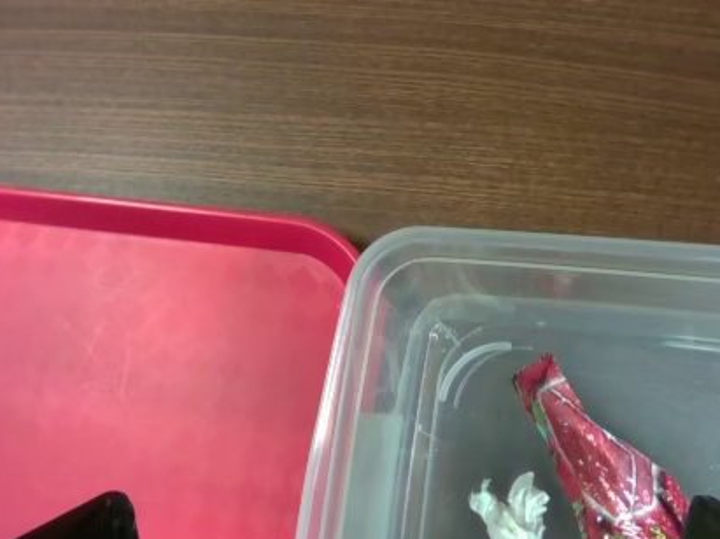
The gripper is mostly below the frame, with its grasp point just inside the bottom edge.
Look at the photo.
Prompt: Left or right: where is the red tray located at [91, 333] relative to the jaws?
[A] right [B] left
Response: B

Prompt: Left or right: where is the red wrapper located at [626, 496] relative to the jaws?
[A] left [B] right
Response: B

Prompt: Distance the end effector must still advance to draw level with the red wrapper located at [626, 496]?
[A] 9 centimetres [B] 18 centimetres
Response: A

Prompt: If the gripper moves 10 centimetres in the direction it points, is it still short of the red tray located at [91, 333], or not?
[A] Yes [B] No
Response: A

